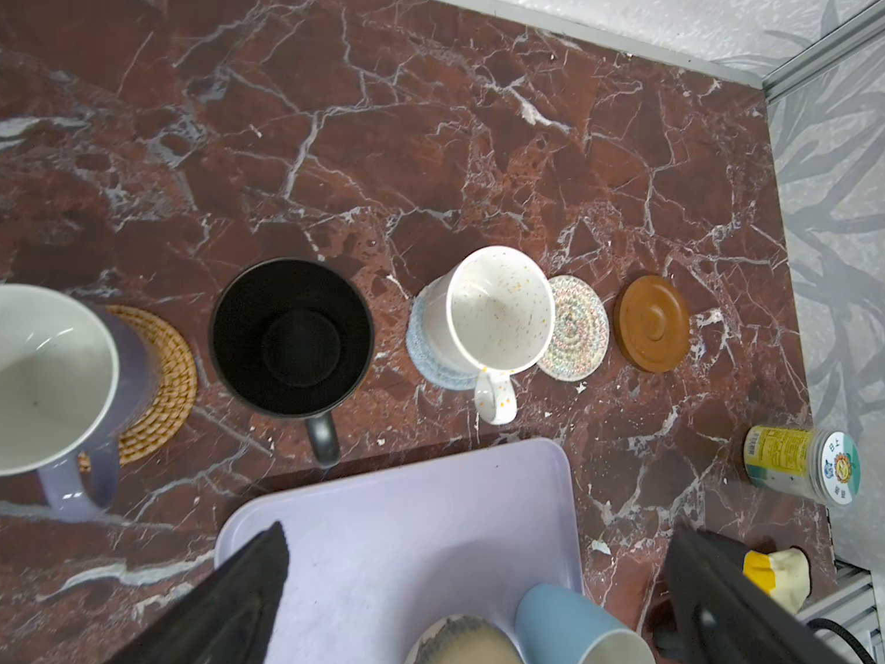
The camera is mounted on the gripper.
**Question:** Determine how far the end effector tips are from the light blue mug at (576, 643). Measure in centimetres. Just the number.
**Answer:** 27.0

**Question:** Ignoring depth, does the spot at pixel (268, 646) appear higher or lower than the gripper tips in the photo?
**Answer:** lower

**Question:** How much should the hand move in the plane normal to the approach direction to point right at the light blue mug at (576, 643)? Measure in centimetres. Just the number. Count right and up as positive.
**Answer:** 7.7, -23.9

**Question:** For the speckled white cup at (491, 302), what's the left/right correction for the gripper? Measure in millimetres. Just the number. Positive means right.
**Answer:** 19

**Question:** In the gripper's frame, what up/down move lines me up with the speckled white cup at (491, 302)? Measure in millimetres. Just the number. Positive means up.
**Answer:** -62

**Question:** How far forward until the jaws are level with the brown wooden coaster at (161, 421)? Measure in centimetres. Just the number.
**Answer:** 16.9

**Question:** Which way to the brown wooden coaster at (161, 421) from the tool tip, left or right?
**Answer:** left

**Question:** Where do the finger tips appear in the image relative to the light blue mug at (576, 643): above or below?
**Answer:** above

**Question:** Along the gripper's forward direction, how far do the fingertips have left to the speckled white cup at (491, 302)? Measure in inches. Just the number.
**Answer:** 11.5

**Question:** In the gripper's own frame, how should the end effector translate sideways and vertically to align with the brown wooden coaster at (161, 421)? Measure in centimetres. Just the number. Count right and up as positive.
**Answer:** -22.7, -9.7

